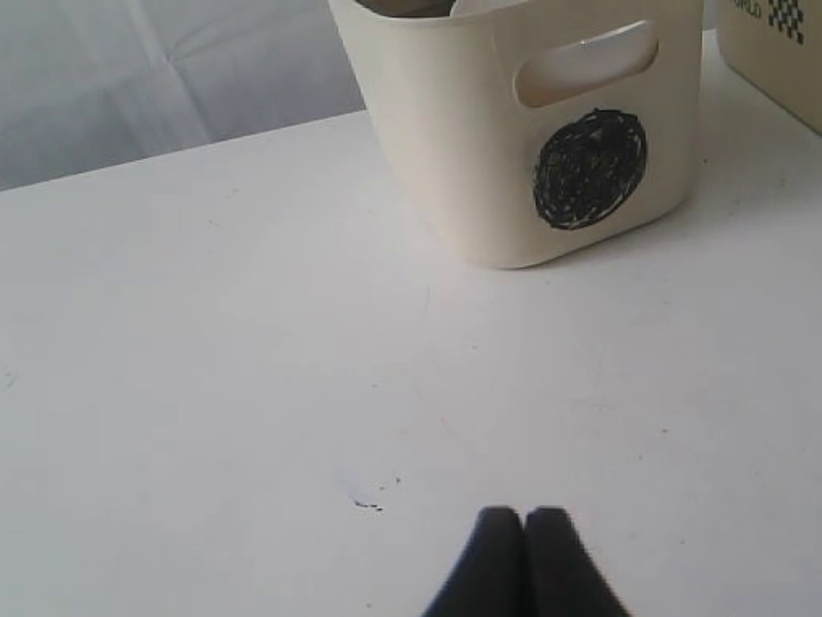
What width must the gripper clear to close on the black scribbled circle at 591,165 in m? Leave out the unit.
0.072

How far is the circle bin at 526,165 away from the black scribbled circle at 591,165 in m? Leave out the unit.
0.038

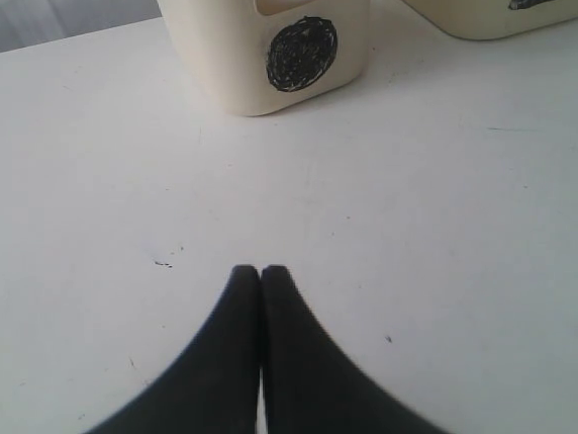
How far is the black scribbled circle at 302,52 away from the circle bin at 262,59 in m? Leave out the unit.
0.038

